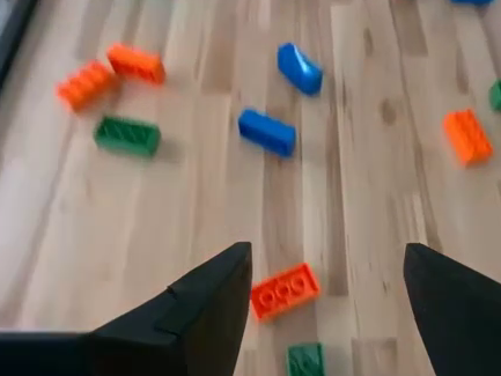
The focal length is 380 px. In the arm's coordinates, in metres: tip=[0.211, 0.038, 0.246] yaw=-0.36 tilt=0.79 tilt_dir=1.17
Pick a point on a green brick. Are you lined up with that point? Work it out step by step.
Green brick: pixel (306, 369)
Where the gripper would land if lowered straight down: (300, 339)
Gap right in the image ~ 0.004 m
Gap up in the image ~ -0.026 m
Image right, in the arm's axes = (cos(yaw), sin(yaw)) = (cos(-0.36), sin(-0.36)) = (0.936, -0.352)
Image up, in the arm's axes = (-sin(yaw), cos(yaw)) = (0.352, 0.936)
Move = gap right * image right + gap up * image up = 0.004 * (0.936, -0.352) + (-0.026) * (0.352, 0.936) = (-0.005, -0.026) m
Target = tip + move = (0.211, 0.038) + (-0.005, -0.026) = (0.206, 0.012) m
Distance to move = sqrt((-0.005)**2 + (-0.026)**2) = 0.026 m
Lined up (within 0.02 m)? 0.026 >= 0.02, so no
